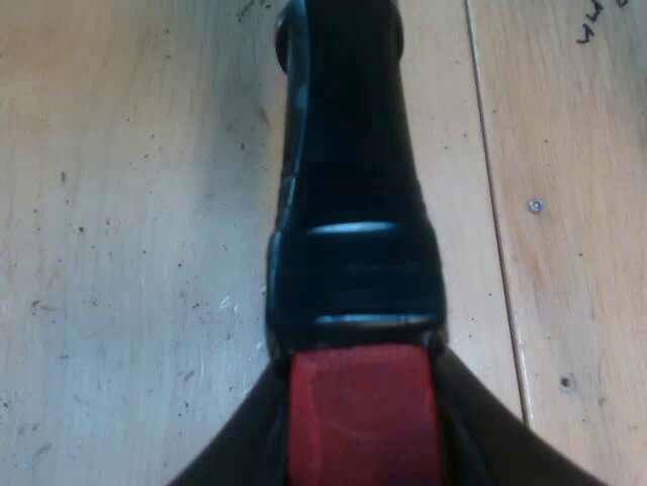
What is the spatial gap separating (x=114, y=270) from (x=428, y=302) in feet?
0.583

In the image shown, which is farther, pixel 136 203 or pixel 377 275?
pixel 136 203

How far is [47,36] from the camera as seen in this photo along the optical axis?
269mm

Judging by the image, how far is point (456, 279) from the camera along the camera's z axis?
0.793 feet

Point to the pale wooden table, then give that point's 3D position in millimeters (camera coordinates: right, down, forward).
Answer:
(121, 253), at (-82, -2, 241)

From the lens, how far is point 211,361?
0.230 meters

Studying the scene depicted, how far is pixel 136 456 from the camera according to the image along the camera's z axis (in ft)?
0.721

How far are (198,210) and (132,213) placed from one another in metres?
0.026

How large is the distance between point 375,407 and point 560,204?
0.192 meters

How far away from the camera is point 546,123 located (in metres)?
0.262

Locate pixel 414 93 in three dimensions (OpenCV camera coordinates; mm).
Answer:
(36, -71, 266)

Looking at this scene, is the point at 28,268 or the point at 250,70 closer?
the point at 28,268

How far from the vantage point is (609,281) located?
24.2cm

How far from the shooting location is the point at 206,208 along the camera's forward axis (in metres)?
0.248

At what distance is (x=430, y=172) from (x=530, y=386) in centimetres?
9.3

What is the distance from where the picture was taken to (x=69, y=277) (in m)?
0.238

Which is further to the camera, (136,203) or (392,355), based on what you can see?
(136,203)

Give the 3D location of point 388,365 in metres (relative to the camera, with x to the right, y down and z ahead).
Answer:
(0.008, 0.015, 0.088)
